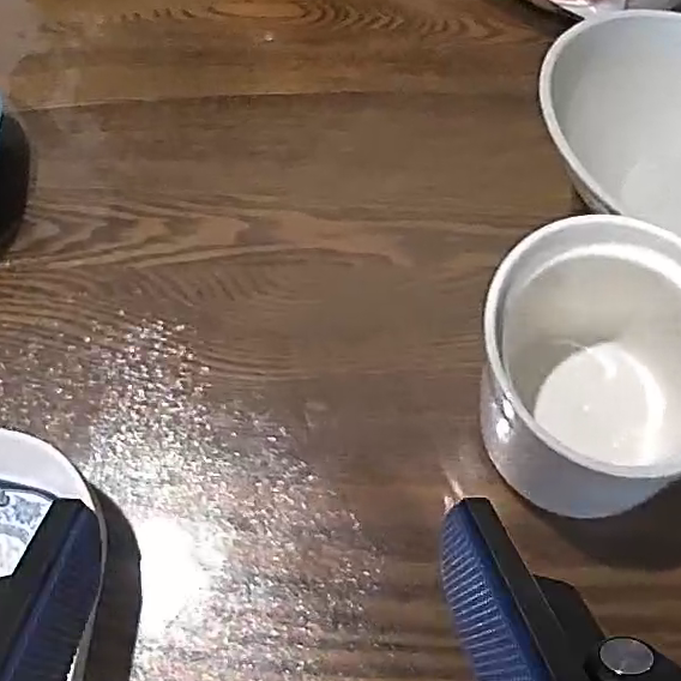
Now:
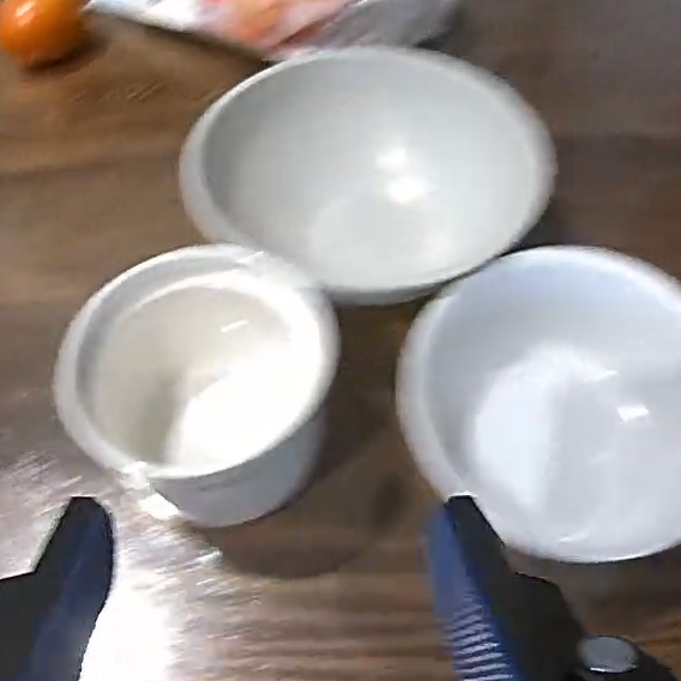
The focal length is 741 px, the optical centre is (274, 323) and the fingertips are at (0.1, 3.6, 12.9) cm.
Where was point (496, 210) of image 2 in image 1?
out of view
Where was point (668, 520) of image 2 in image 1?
out of view
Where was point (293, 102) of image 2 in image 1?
[608, 59]
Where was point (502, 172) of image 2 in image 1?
out of view
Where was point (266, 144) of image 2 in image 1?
[582, 97]
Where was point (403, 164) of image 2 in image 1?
out of view
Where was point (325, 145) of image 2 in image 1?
[635, 107]
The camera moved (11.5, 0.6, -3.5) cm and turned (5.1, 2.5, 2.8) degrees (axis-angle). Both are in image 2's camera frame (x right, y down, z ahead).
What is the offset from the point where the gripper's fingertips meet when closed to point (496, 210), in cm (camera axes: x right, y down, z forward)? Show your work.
Same point in image 1: out of view, so can't triangulate
Estimated depth ~ 28.3 cm
Right of the camera ~ 8.8 cm
Down from the camera ~ -4.5 cm
From the fingertips = (right, down, depth) - fingertips = (8.8, -4.5, 28.3) - (0.1, 3.6, 12.9) = (8.7, -8.1, 15.4) cm
Between the fingers? no
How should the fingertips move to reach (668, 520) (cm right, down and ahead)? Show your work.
Same point in image 1: out of view, so can't triangulate
Estimated depth ~ 20.1 cm
Right of the camera ~ 12.2 cm
Down from the camera ~ 6.1 cm
From the fingertips = (right, down, depth) - fingertips = (12.2, 6.1, 20.1) - (0.1, 3.6, 12.9) = (12.1, 2.5, 7.2) cm
Between the fingers? no
